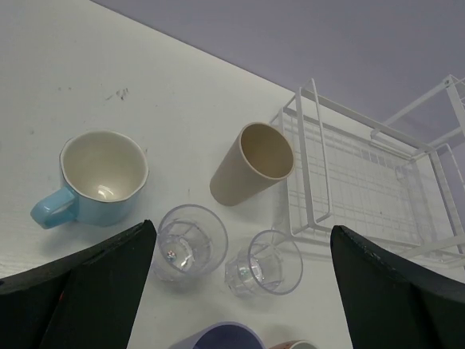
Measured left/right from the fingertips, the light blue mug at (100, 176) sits 18.4 centimeters left.
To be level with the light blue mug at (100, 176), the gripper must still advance 17.3 centimeters.
